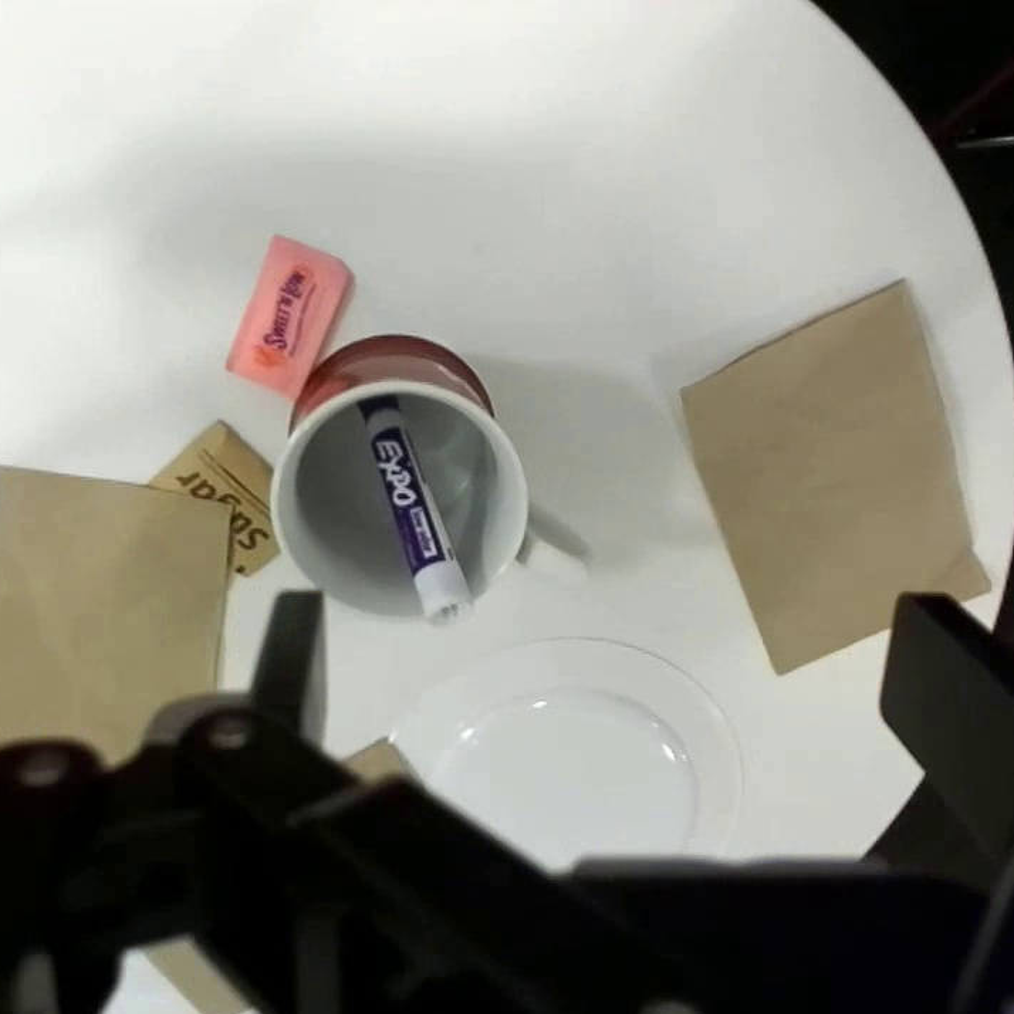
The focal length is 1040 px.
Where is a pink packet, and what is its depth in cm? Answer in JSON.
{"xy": [301, 286], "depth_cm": 42.7}
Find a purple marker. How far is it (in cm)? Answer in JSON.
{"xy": [439, 580], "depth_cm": 37.8}
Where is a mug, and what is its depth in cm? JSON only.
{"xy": [333, 520], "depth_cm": 42.9}
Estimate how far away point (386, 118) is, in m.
0.411
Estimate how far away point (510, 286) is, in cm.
43.6
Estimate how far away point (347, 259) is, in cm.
43.0
